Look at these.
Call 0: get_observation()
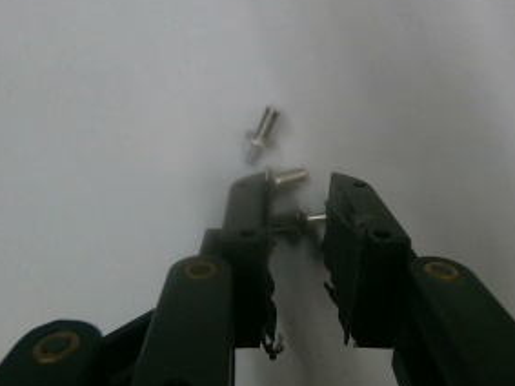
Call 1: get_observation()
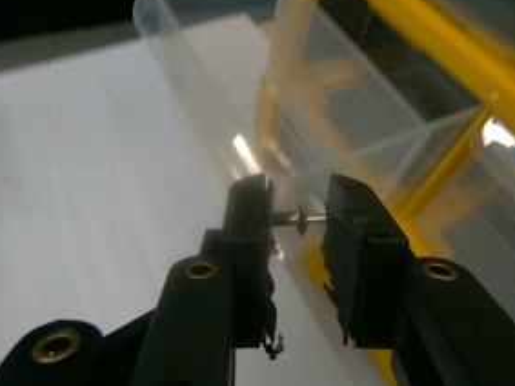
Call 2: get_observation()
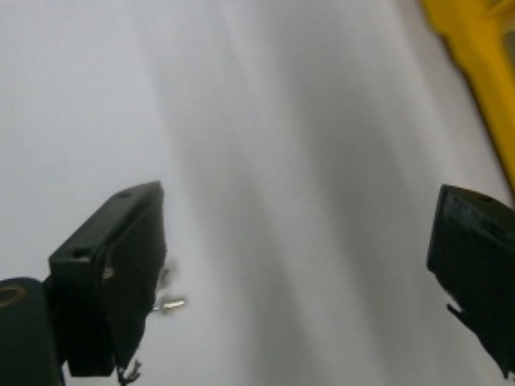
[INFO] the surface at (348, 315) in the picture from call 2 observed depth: 8.0 inches
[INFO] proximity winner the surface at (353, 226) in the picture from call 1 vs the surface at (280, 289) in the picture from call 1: the surface at (353, 226) in the picture from call 1
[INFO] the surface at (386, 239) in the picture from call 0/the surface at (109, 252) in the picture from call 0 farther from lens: the surface at (109, 252) in the picture from call 0
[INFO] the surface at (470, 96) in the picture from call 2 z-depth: 9.1 inches
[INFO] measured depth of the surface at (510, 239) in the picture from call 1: 6.8 inches
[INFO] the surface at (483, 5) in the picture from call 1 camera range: 5.8 inches
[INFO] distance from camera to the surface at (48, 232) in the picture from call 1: 13.1 inches
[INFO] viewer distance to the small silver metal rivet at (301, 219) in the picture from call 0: 4.4 inches
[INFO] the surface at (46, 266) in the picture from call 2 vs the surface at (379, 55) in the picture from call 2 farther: the surface at (379, 55) in the picture from call 2
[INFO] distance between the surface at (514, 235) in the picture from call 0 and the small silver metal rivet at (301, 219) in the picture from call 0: 2.4 inches
